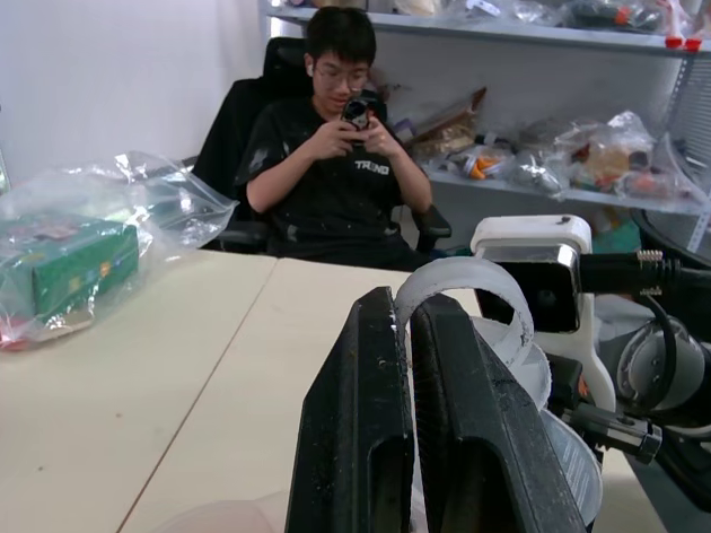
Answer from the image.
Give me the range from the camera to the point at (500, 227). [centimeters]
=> 18.9cm
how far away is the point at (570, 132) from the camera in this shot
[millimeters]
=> 1474mm
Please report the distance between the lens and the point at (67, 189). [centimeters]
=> 53.0cm
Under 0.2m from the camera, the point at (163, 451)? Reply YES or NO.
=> NO
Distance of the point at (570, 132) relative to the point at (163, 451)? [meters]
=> 1.540m
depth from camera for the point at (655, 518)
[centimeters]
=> 30.5cm
